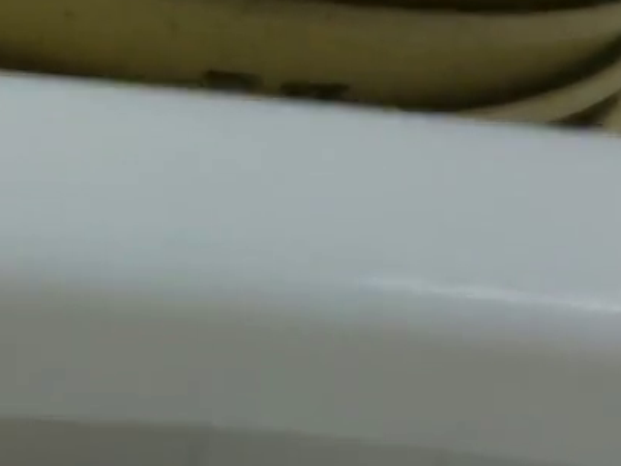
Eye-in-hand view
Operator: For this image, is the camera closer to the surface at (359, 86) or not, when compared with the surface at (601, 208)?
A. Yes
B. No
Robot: B
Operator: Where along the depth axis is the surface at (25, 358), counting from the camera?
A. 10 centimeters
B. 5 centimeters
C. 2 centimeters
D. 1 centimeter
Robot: A
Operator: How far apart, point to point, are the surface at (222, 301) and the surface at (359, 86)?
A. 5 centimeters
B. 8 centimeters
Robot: A
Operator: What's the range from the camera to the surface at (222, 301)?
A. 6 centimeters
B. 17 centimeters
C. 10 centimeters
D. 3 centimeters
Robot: C
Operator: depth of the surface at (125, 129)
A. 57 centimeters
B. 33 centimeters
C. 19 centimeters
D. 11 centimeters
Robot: D
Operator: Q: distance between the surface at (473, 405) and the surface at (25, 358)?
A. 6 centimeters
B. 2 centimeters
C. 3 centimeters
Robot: C
